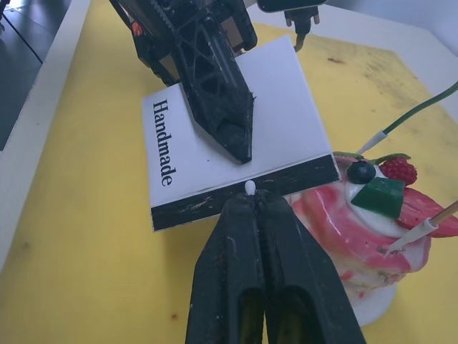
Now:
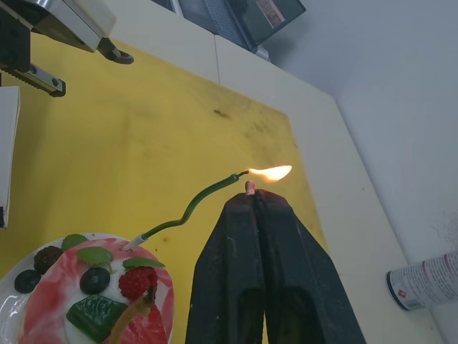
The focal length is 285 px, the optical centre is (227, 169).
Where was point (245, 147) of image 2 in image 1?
[370, 86]
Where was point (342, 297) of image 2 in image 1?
on the gripper
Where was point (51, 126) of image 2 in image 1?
hidden
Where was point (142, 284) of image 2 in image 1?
[407, 168]
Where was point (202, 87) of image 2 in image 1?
[308, 41]
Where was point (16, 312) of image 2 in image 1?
hidden
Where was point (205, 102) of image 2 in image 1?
[316, 53]
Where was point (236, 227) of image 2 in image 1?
on the gripper
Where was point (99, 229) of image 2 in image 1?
hidden
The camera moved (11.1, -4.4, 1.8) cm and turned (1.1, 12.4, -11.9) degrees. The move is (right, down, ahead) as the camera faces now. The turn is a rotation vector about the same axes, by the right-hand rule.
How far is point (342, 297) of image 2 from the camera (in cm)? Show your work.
Same point in image 1: it moves with the camera, so can't triangulate
Depth by eye ≈ 6.0 cm
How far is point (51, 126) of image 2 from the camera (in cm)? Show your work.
Same point in image 1: hidden, so can't triangulate
Depth by eye ≈ 28.2 cm
